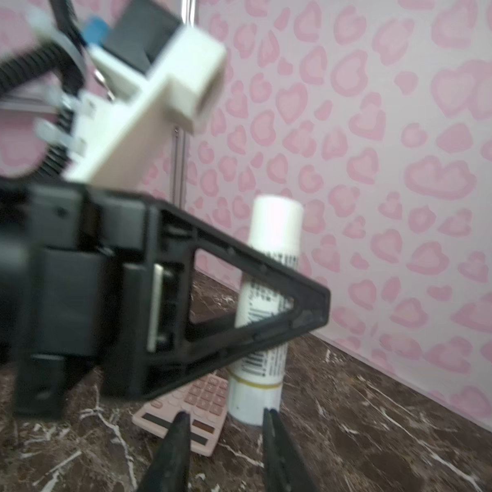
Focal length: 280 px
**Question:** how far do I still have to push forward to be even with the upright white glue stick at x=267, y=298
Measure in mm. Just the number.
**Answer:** 33

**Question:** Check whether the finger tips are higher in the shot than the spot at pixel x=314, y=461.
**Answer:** yes

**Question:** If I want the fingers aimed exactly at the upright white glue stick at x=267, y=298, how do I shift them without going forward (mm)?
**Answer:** right by 19, then up by 17

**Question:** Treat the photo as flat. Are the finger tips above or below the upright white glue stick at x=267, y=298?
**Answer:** below

